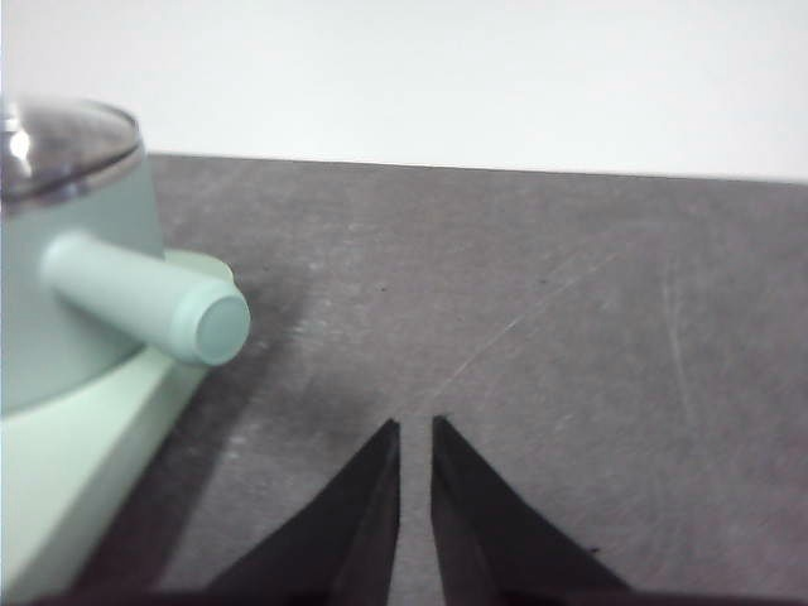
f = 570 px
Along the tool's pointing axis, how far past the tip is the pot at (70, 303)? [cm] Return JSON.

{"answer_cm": 11.2}

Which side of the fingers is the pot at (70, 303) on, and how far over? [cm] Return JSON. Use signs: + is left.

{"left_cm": 14.0}

